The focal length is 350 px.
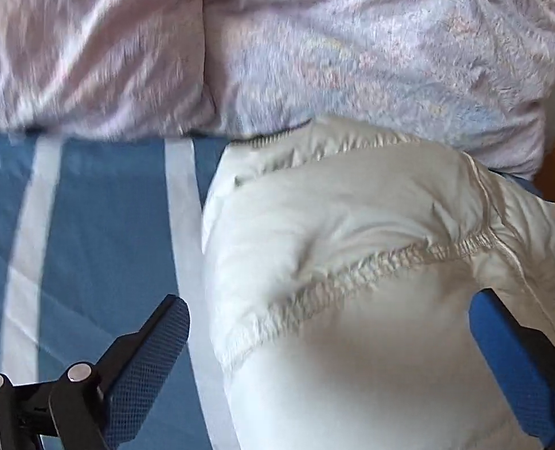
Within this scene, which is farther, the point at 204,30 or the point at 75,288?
the point at 204,30

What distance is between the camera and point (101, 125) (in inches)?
11.45

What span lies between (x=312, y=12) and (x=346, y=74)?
8.0 cm

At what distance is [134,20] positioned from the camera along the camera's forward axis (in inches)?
9.92

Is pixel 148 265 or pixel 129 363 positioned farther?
pixel 148 265

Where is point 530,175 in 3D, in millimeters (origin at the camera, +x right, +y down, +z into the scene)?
(453, -83, 516)

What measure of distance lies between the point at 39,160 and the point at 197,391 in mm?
238

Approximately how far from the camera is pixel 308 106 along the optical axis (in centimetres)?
34.1

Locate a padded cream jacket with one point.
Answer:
(378, 311)

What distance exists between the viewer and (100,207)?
0.847 ft

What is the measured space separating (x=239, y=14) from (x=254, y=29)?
0.027 m

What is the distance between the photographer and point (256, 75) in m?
0.322

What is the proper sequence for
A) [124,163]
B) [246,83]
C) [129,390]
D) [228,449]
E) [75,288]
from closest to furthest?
[129,390], [228,449], [75,288], [124,163], [246,83]

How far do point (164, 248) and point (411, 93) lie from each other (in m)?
0.295

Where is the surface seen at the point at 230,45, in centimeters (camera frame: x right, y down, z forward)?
(-5.1, -17.3, 31.2)

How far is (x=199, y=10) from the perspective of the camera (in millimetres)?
297

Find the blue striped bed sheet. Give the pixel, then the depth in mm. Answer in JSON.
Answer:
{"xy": [46, 260], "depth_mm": 215}

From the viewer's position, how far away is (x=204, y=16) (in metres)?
0.308

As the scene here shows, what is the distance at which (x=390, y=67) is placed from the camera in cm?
32.2
